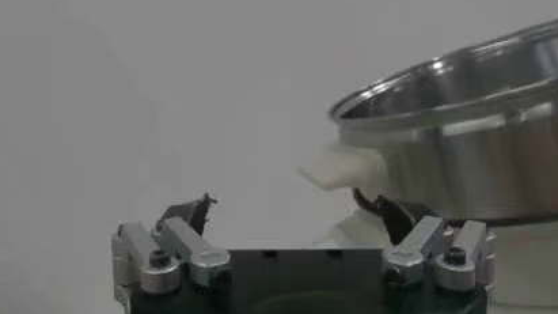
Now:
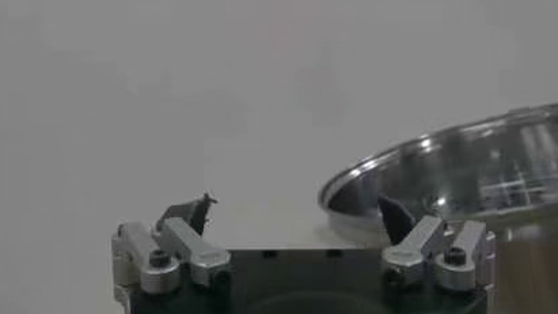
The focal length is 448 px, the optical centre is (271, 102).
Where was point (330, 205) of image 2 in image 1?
[341, 118]
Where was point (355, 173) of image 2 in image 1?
[366, 95]
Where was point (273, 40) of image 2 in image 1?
out of view
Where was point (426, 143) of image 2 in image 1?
[439, 65]
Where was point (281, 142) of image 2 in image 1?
[288, 78]
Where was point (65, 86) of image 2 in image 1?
[65, 27]
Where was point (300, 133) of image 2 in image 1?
[307, 69]
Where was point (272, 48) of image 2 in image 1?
out of view
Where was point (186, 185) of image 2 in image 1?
[194, 125]
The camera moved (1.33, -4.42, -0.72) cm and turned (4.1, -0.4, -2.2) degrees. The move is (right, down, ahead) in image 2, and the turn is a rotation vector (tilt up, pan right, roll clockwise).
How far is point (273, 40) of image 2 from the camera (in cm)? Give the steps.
Same point in image 1: out of view, so can't triangulate
Depth by eye ≈ 62.4 cm
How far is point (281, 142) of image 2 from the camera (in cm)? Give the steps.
Same point in image 1: (288, 78)
Lens distortion: small
Without the rotation = (288, 78) rotated by (-4.1, 0.4, 2.2) degrees = (291, 111)
Parallax in y = 111 - 142 = -31 px
Pixels from centre = 111 - 102 = 9 px
Depth = (focal length * move down - pixels from centre * move ahead) / parallax = (448 * (-4.42) - 9 * (-0.72)) / (-31) = (-1980.16 - (-6.48)) / (-31) = -1973.68 / (-31) = 63.7 cm
